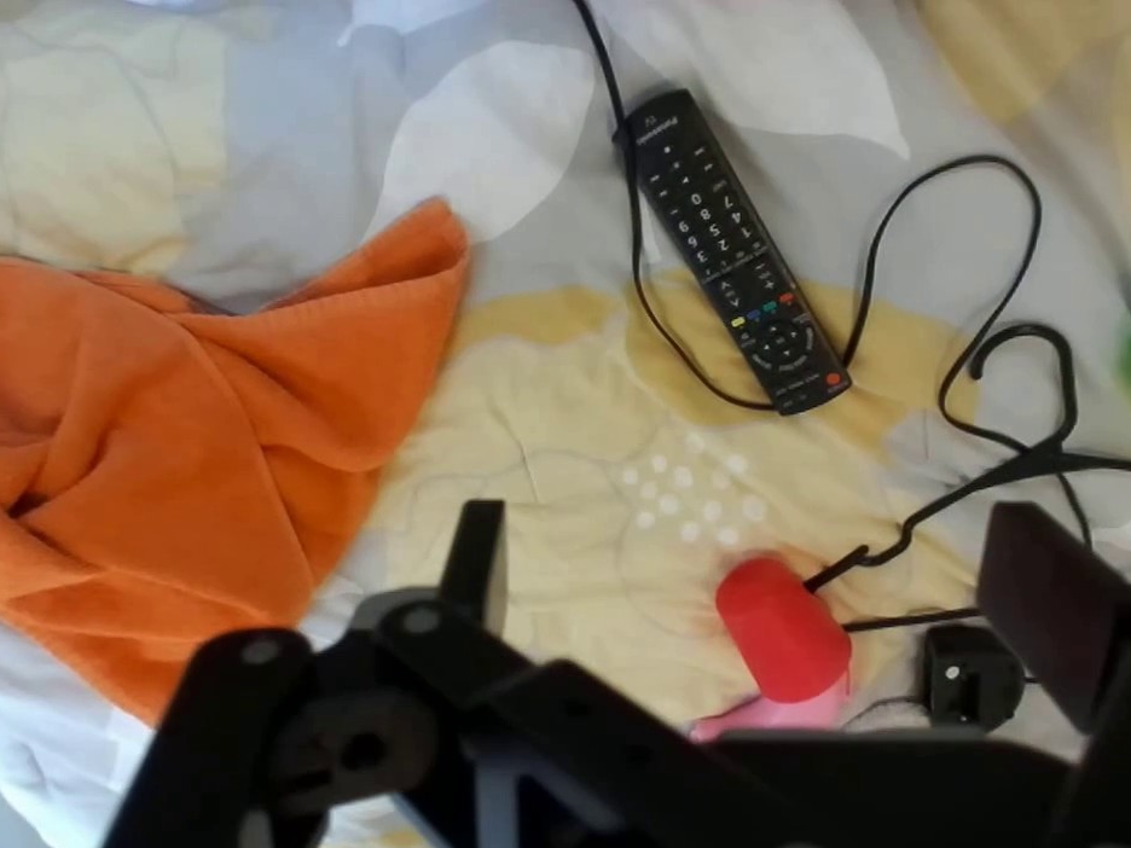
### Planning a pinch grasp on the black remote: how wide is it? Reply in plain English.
I'd estimate 0.047 m.

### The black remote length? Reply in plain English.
close to 0.211 m

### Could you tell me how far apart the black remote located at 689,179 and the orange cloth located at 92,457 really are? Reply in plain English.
Around 0.379 m, point to point.

